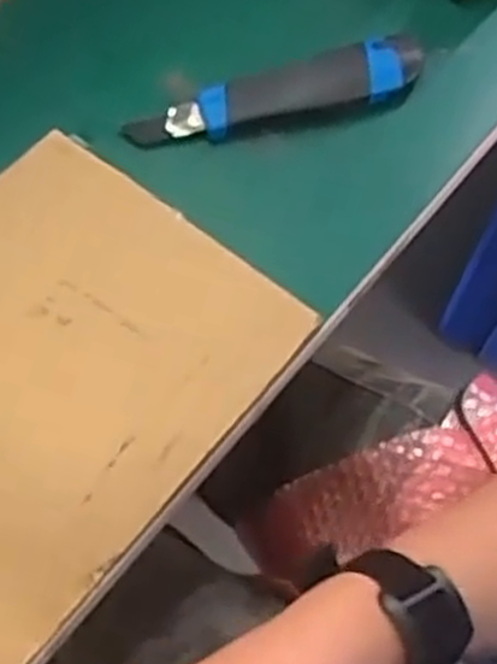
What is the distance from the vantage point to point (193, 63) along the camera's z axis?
79.9 centimetres

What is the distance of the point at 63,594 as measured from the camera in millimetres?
438

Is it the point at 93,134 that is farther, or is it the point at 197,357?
the point at 93,134

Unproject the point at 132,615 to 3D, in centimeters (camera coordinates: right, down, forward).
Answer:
(-7.2, 17.4, 58.8)

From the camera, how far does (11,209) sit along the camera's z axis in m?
0.53

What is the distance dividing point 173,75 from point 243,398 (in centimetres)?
39.5

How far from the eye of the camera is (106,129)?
75.6 centimetres

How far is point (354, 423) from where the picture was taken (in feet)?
2.05

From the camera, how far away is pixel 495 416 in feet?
2.02

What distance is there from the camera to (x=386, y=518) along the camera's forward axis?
0.59 metres

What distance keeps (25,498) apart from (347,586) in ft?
0.54

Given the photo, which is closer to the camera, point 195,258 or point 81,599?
point 81,599

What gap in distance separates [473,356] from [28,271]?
35.98 inches

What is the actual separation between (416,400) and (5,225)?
0.944 ft

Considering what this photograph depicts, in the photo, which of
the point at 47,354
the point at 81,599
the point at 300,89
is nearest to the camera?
the point at 81,599

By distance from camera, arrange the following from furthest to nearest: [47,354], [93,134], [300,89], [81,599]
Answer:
[93,134], [300,89], [47,354], [81,599]

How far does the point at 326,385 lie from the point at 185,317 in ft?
0.54

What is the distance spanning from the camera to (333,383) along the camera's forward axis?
637 millimetres

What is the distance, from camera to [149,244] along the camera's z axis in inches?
20.57

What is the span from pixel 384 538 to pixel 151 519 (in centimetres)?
18.7

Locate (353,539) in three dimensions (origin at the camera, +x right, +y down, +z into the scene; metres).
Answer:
(0.064, 0.127, 0.593)

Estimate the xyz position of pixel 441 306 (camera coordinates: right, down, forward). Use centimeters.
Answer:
(25.0, -3.3, 125.9)

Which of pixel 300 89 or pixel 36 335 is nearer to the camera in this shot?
pixel 36 335
